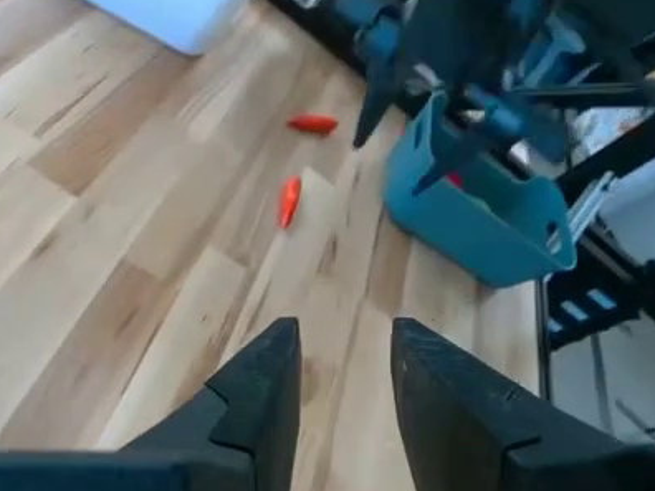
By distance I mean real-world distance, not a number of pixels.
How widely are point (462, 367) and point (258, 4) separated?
0.60 meters

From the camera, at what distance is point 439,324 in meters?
0.50

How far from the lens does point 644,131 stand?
62.1 cm

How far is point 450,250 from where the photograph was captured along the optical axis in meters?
0.55

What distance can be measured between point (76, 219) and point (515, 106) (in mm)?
289

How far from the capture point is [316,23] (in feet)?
2.05

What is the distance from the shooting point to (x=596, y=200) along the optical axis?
0.67 metres

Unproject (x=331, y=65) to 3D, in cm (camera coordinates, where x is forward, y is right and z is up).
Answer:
(62.5, 0.4, 20.9)

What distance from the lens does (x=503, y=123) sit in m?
0.35

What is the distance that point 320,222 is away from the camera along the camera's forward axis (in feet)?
1.55

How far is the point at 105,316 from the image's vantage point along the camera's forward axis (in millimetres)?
315

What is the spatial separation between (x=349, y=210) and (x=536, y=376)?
26.0 cm

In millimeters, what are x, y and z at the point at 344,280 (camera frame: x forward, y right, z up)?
(456, 14, -29)

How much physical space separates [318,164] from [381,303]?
147 millimetres

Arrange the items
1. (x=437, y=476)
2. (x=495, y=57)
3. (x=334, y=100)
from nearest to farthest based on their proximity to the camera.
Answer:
(x=437, y=476) → (x=495, y=57) → (x=334, y=100)

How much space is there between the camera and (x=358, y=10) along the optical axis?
356 mm

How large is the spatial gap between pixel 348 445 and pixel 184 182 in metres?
0.23

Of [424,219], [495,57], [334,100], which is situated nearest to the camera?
[495,57]

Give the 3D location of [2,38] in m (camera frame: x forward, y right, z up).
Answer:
(0.368, -0.230, 0.146)

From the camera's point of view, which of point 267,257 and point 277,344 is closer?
point 277,344

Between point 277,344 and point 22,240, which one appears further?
point 22,240

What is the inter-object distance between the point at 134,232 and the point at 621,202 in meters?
2.99

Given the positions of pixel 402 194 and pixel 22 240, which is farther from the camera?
pixel 402 194
